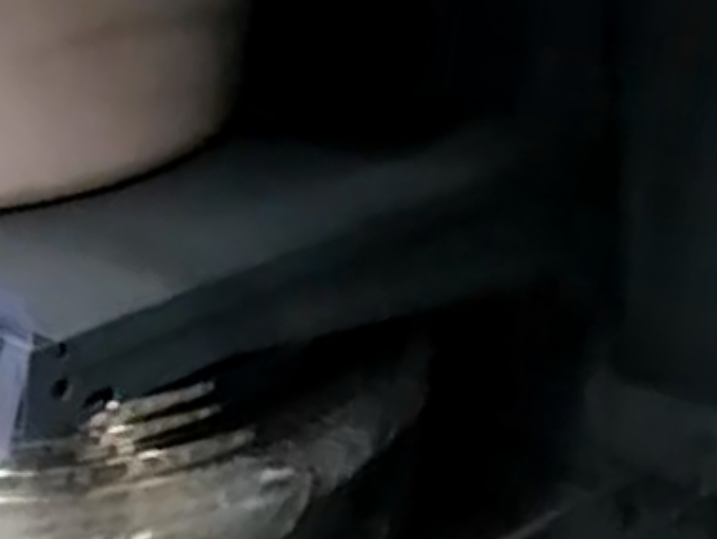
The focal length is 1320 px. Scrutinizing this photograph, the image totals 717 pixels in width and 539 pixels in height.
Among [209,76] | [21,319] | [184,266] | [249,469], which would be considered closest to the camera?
[21,319]

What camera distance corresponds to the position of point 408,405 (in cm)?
71.6

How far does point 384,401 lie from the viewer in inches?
27.24

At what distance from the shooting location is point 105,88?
0.656 metres

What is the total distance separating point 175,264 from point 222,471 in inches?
4.26

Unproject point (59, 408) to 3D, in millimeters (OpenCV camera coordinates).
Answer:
(-113, 53, 498)

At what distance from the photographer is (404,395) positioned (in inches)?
28.09

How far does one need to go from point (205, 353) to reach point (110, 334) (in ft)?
0.180

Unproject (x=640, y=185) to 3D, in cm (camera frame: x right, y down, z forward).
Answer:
(15.0, -4.6, 72.3)

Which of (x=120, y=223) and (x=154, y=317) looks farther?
(x=120, y=223)

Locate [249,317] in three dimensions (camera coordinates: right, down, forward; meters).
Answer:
(-0.046, 0.020, 0.557)

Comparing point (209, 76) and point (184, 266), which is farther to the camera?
point (209, 76)

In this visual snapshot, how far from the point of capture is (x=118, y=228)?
2.063ft

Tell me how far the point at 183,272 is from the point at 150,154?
0.473ft

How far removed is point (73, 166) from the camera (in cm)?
66.2

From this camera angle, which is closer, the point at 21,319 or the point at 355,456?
the point at 21,319

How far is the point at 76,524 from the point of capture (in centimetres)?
60.6

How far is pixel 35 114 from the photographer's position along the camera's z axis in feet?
2.083

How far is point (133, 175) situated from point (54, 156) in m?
0.052

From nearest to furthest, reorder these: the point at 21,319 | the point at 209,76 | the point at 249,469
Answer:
the point at 21,319 < the point at 249,469 < the point at 209,76

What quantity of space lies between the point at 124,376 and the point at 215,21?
244mm

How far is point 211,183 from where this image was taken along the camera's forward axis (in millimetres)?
678

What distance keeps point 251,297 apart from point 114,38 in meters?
0.179
